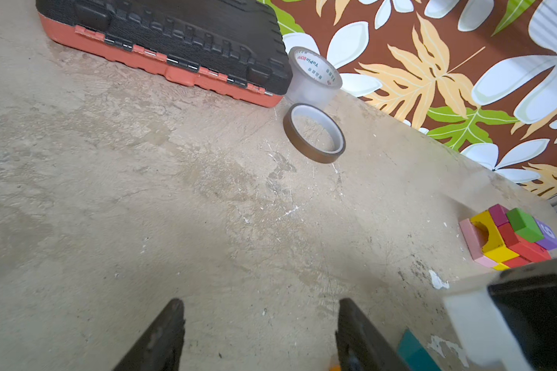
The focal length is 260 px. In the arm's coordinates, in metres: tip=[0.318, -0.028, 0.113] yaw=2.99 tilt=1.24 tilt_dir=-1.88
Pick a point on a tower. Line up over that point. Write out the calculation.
Tower: pixel (507, 237)
Going straight down, the gripper lands at: (191, 362)
Offset right in the picture: about 0.374 m
Offset up in the picture: about 0.133 m
Picture right, in the arm's axes = (cos(yaw), sin(yaw)) = (cos(2.99), sin(2.99)) = (-0.989, 0.151)
Picture up, in the arm's axes = (-sin(yaw), cos(yaw)) = (-0.151, -0.989)
Move = offset right * picture right + offset up * picture up = 0.374 * (-0.989, 0.151) + 0.133 * (-0.151, -0.989) = (-0.390, -0.075) m
Goal = tip + move = (0.318, -0.028) + (-0.390, -0.075) = (-0.072, -0.103) m
Distance to move = sqrt((-0.390)^2 + (-0.075)^2) = 0.397 m
Lined up already (within 0.02 m)? 0.397 >= 0.02, so no
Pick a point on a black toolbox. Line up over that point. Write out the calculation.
Black toolbox: pixel (166, 29)
Going straight down, the gripper lands at: (191, 362)
Offset right in the picture: about -0.085 m
Offset up in the picture: about 0.249 m
Picture right, in the arm's axes = (cos(yaw), sin(yaw)) = (cos(2.99), sin(2.99)) = (-0.989, 0.151)
Picture up, in the arm's axes = (-sin(yaw), cos(yaw)) = (-0.151, -0.989)
Move = offset right * picture right + offset up * picture up = -0.085 * (-0.989, 0.151) + 0.249 * (-0.151, -0.989) = (0.046, -0.259) m
Goal = tip + move = (0.318, -0.028) + (0.046, -0.259) = (0.364, -0.287) m
Distance to move = sqrt(0.046^2 + (-0.259)^2) = 0.263 m
Lined up already (within 0.02 m)? 0.263 >= 0.02, so no
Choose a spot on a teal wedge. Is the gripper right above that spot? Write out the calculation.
Teal wedge: pixel (421, 358)
Going straight down, the gripper lands at: (191, 362)
Offset right in the picture: about 0.182 m
Offset up in the picture: about 0.008 m
Picture right, in the arm's axes = (cos(yaw), sin(yaw)) = (cos(2.99), sin(2.99)) = (-0.989, 0.151)
Picture up, in the arm's axes = (-sin(yaw), cos(yaw)) = (-0.151, -0.989)
Move = offset right * picture right + offset up * picture up = 0.182 * (-0.989, 0.151) + 0.008 * (-0.151, -0.989) = (-0.181, 0.020) m
Goal = tip + move = (0.318, -0.028) + (-0.181, 0.020) = (0.137, -0.008) m
Distance to move = sqrt((-0.181)^2 + 0.020^2) = 0.182 m
Lined up (within 0.02 m)? 0.182 >= 0.02, so no
